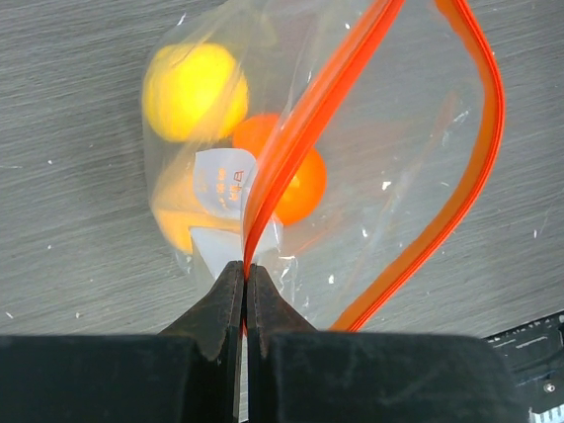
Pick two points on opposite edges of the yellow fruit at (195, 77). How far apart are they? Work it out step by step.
Actual size ≈ 6.9 cm
Edge pixels: (195, 44), (195, 139)
Size in pixels = 139 - 44 = 95 px
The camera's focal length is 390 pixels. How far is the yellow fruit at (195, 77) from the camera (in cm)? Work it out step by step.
Distance = focal length × actual size / size in pixels = 390 × 6.9 / 95 = 28.3 cm
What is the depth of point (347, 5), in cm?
35.1
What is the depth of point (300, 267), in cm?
37.4
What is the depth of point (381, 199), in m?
0.380
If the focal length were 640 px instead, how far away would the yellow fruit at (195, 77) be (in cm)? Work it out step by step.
Distance = focal length × actual size / size in pixels = 640 × 6.9 / 95 = 46.5 cm
